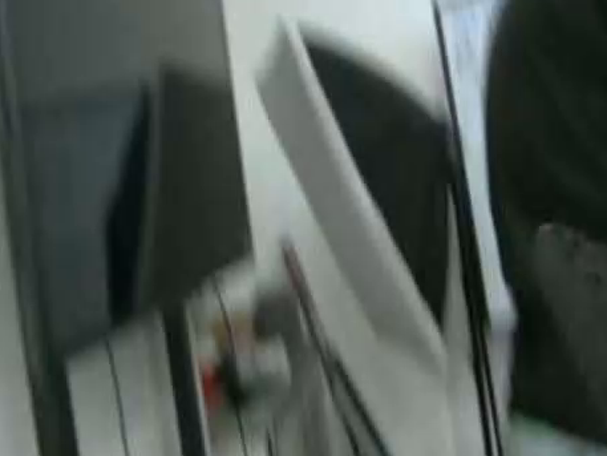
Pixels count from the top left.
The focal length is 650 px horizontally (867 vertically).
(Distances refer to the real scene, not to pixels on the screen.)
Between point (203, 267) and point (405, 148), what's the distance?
64.4 centimetres.
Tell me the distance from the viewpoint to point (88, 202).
69.6 centimetres.
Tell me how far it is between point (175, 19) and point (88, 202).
44.6 centimetres.
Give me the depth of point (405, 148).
153.3 centimetres.
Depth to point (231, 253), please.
122.4 centimetres.
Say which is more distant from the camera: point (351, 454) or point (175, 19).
Point (351, 454).
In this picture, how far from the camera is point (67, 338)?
61.9 centimetres.
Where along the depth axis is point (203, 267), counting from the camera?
105.8 centimetres.
